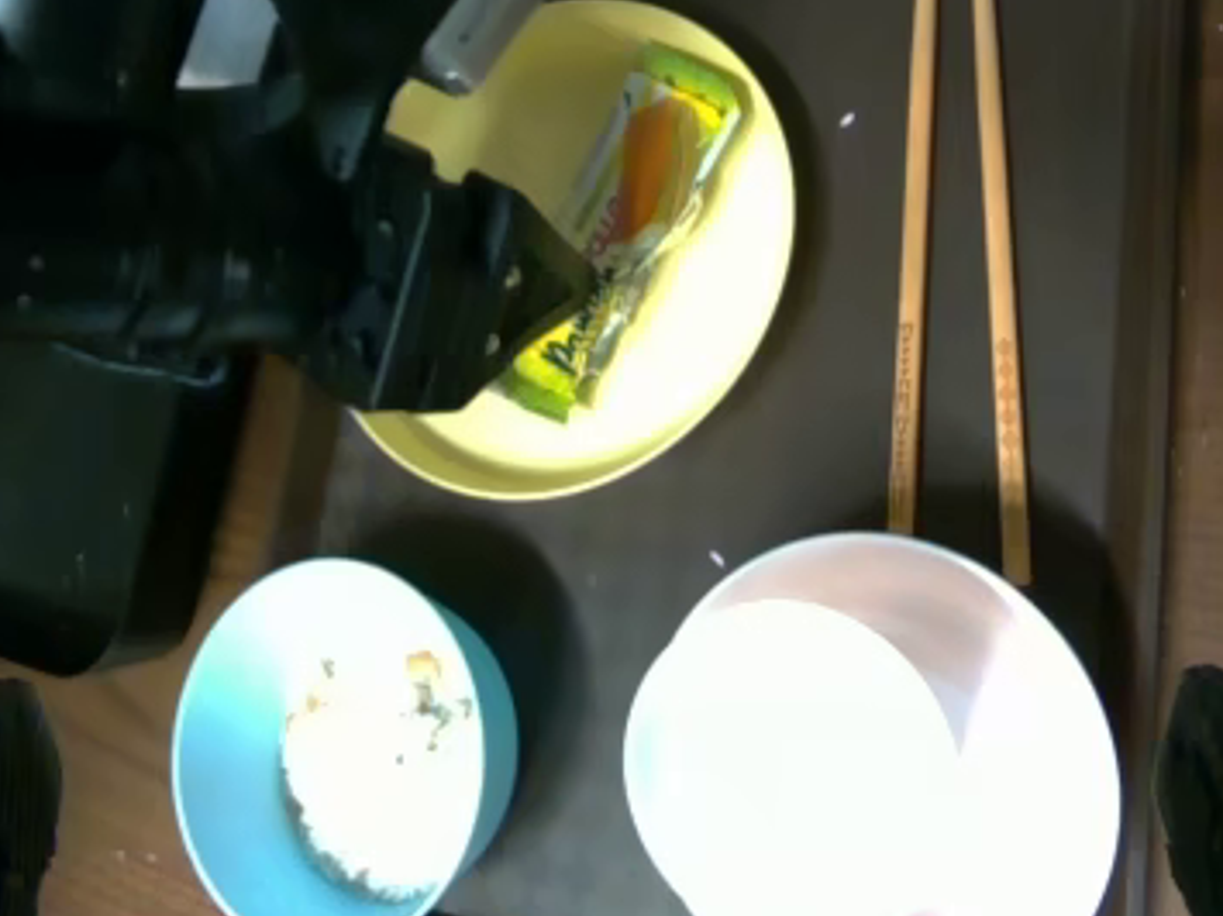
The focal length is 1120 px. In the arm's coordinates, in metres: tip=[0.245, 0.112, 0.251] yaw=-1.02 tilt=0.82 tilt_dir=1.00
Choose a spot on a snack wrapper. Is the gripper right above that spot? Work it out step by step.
Snack wrapper: at (676, 115)
Where the gripper would land: (918, 730)
Error right in the image ≈ -0.078 m
Error up in the image ≈ 0.202 m
Image right, in the arm's axes = (cos(yaw), sin(yaw)) = (cos(-1.02), sin(-1.02)) = (0.523, -0.852)
Image up, in the arm's axes = (-sin(yaw), cos(yaw)) = (0.852, 0.523)
Move = error right × image right + error up × image up = -0.078 × (0.523, -0.852) + 0.202 × (0.852, 0.523) = (0.131, 0.172) m
Target = tip + move = (0.245, 0.112) + (0.131, 0.172) = (0.376, 0.284) m
Distance to move = √(0.131² + 0.172²) = 0.216 m
Lined up (within 0.02 m)? 0.216 ≥ 0.02, so no
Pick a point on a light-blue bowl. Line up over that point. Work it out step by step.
Light-blue bowl: at (332, 607)
Where the gripper would land: (918, 730)
Error right in the image ≈ -0.203 m
Error up in the image ≈ 0.035 m
Image right, in the arm's axes = (cos(yaw), sin(yaw)) = (cos(-1.02), sin(-1.02)) = (0.523, -0.852)
Image up, in the arm's axes = (-sin(yaw), cos(yaw)) = (0.852, 0.523)
Move = error right × image right + error up × image up = -0.203 × (0.523, -0.852) + 0.035 × (0.852, 0.523) = (-0.076, 0.191) m
Target = tip + move = (0.245, 0.112) + (-0.076, 0.191) = (0.169, 0.303) m
Distance to move = √((-0.076)² + 0.191²) = 0.206 m
Lined up before moving (within 0.02 m)? 0.206 ≥ 0.02, so no
